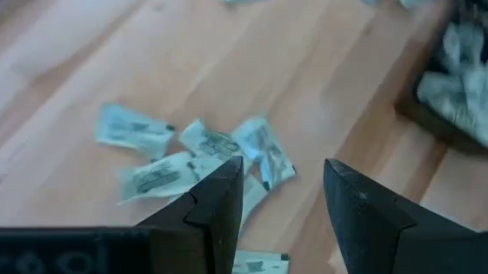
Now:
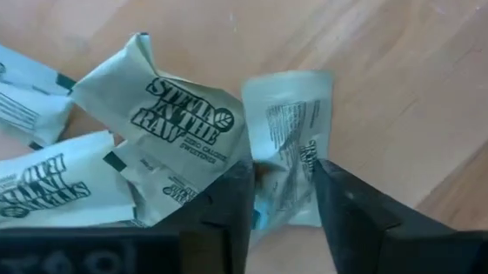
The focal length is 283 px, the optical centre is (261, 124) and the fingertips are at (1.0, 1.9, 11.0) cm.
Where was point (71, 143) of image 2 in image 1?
[172, 157]
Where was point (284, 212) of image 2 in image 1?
[276, 176]
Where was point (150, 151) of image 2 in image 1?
[204, 160]
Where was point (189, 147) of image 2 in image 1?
[220, 158]
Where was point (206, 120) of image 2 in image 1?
[226, 146]
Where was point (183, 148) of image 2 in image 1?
[217, 158]
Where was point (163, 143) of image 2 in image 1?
[209, 156]
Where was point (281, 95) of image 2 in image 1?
[249, 131]
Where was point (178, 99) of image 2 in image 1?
[215, 138]
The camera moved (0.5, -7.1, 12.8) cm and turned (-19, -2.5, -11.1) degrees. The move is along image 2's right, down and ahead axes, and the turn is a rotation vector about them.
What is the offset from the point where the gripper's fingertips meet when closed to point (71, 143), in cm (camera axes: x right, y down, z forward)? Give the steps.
In image 1: (172, 157)
Lens distortion: small
With the camera's turn undone = (172, 157) rotated by (19, 2.5, 11.1) degrees = (188, 46)
Disparity in x = 188 − 71 = 117 px
Pixels from centre = 188 − 261 = -73 px
Depth = (focal length × move right − pixels from centre × move ahead) / disparity = (283 × 0.5 − (-73) × 12.8) / 117 = (141.5 − (-934.4)) / 117 = 1075.9 / 117 = 9.2 cm
Right of the camera = (x − centre x) × depth / focal length = (71 − 261) × 9.2 / 283 = -6.2 cm
Down from the camera = (y − centre y) × depth / focal length = (143 − 124) × 9.2 / 283 = 0.6 cm
From the fingertips = (right, down, depth) − fingertips = (-6.2, 0.6, 9.2) − (1.0, 1.9, 11.0) = (-7.2, -1.3, -1.8) cm
Would the fingertips close on that exact spot? no
